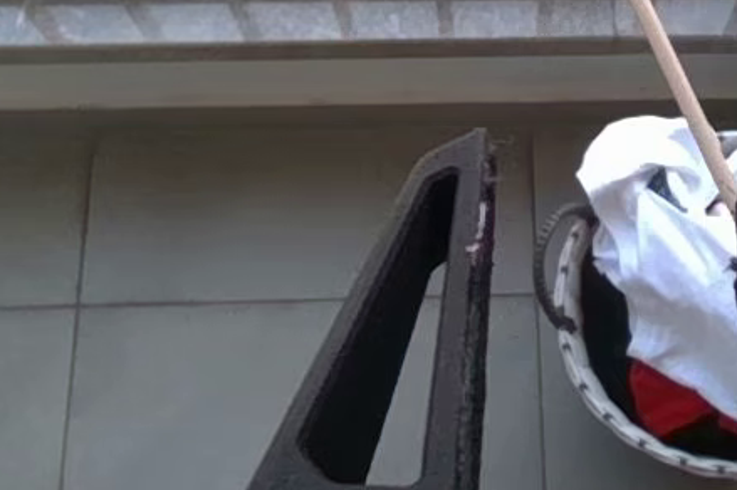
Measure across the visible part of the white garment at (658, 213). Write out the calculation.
Real size: about 28.2 cm
Endpoints: (640, 117), (691, 388)
Size in pixels = sqrt((691 - 640)^2 + (388 - 117)^2) = 276 px
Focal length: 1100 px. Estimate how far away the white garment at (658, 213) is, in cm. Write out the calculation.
Depth = focal length * real size / size in pixels = 1100 * 28.2 / 276 = 112.4 cm
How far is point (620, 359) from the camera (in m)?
1.180
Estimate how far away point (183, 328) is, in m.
1.458
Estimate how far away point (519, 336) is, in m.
1.456
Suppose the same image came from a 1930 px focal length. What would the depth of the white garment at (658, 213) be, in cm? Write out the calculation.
Depth = focal length * real size / size in pixels = 1930 * 28.2 / 276 = 197.2 cm
